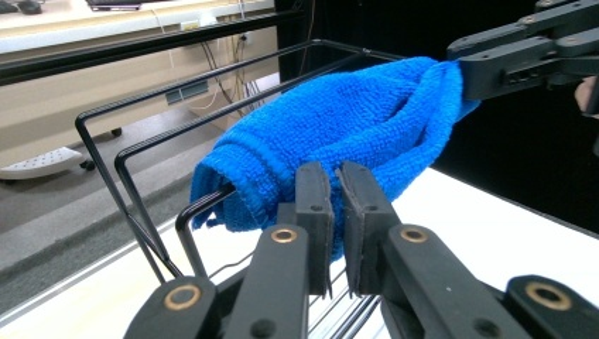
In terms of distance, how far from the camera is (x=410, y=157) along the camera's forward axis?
0.448 ft

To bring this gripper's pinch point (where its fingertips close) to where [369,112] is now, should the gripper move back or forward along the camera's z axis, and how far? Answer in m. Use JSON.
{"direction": "forward", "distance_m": 0.033}

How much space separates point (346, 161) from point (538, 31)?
0.497ft

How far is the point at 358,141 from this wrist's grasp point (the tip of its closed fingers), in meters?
0.031

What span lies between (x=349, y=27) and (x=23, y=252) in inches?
63.31

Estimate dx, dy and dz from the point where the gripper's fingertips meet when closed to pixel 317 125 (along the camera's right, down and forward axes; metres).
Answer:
(-0.003, -0.026, 0.019)

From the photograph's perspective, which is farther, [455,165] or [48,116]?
[455,165]

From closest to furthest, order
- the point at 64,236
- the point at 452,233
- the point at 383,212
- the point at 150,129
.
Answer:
the point at 383,212 < the point at 452,233 < the point at 64,236 < the point at 150,129

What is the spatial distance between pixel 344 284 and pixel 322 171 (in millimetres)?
308

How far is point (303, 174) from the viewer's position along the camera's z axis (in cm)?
9.2

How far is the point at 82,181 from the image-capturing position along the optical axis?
1.454m

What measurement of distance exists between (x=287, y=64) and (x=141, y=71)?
2.006 ft

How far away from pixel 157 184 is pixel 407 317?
1541 millimetres

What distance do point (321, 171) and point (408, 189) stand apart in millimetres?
449

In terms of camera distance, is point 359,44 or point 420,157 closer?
point 420,157

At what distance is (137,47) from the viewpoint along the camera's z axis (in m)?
0.876

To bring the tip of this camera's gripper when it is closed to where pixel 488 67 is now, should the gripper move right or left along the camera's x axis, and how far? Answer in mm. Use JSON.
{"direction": "right", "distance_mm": 82}

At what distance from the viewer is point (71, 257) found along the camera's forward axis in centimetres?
111.9

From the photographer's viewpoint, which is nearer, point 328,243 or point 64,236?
point 328,243

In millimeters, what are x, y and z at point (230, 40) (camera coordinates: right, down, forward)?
(-317, -606, 1434)

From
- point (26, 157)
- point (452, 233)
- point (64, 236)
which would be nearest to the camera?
point (452, 233)

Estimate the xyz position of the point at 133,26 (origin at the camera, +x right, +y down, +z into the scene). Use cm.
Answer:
(-59.3, -51.4, 109.0)

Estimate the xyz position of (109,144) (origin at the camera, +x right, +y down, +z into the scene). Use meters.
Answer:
(-1.052, -0.135, 1.693)

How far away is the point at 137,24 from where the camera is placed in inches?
43.26

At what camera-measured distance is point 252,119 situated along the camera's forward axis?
0.119m

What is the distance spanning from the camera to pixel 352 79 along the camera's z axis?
150 millimetres

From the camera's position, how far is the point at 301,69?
1.387 meters
